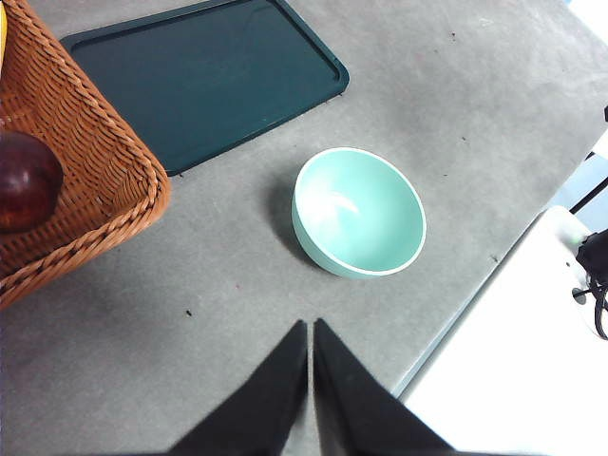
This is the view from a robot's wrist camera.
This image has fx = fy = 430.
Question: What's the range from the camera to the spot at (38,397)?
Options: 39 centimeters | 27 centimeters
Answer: 27 centimeters

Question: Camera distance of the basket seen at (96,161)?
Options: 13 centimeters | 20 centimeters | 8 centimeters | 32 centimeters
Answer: 32 centimeters

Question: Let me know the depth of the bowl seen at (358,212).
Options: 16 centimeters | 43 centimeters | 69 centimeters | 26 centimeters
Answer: 43 centimeters

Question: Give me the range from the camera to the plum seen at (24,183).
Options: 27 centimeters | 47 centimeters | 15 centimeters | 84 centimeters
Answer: 27 centimeters

